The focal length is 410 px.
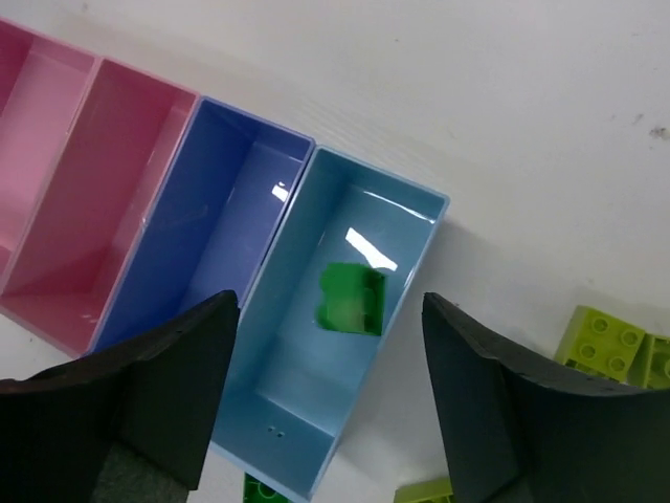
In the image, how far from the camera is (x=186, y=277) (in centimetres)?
29.1

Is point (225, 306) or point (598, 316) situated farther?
point (598, 316)

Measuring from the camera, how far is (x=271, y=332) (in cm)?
27.1

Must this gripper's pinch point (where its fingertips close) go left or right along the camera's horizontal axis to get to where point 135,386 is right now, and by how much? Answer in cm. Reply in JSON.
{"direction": "left", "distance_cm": 3.4}

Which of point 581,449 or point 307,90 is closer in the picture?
point 581,449

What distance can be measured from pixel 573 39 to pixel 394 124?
12.5cm

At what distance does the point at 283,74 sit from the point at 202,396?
249 millimetres

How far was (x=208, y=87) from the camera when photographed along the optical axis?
310 mm

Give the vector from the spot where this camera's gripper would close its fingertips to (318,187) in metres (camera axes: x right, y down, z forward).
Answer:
(-0.009, -0.054, 0.088)

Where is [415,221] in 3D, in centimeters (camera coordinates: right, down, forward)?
(4.6, -1.7, 26.7)

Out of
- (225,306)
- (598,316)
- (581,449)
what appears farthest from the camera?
(598,316)

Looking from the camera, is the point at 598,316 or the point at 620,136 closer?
the point at 598,316

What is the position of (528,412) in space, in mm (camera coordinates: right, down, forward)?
(29, 26, 64)

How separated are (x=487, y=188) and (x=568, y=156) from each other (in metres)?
0.05

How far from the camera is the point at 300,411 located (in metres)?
0.27

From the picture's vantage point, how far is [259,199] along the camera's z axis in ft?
0.96

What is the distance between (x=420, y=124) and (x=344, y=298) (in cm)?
14.4

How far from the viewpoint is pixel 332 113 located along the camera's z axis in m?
0.29

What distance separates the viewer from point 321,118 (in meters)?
0.29

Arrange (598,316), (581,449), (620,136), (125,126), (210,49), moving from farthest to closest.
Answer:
1. (210,49)
2. (125,126)
3. (620,136)
4. (598,316)
5. (581,449)

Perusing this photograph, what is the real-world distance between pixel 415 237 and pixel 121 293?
18.0cm

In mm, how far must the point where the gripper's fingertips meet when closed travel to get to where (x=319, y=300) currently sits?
126

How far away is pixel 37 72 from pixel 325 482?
39.4 cm

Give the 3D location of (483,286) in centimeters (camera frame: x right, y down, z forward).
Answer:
(8.8, 2.4, 26.1)

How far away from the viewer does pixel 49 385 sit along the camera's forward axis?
0.06m

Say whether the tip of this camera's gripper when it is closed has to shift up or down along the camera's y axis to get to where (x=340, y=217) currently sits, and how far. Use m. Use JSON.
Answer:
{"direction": "up", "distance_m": 0.040}

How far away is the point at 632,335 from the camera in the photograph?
22.5cm
